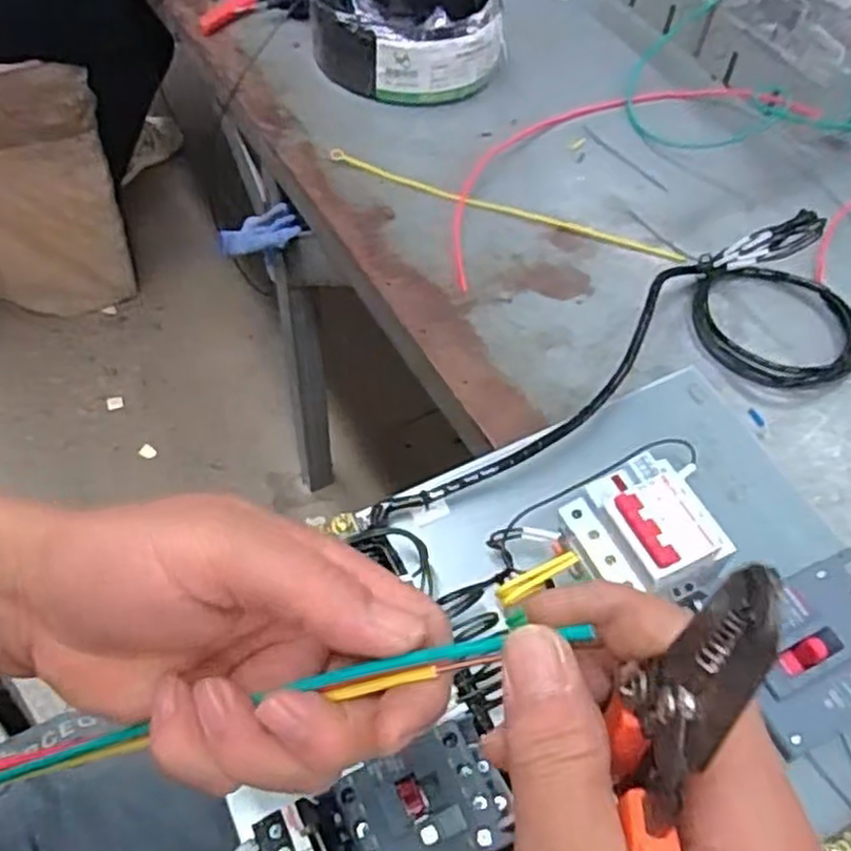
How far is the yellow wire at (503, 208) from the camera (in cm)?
71.0
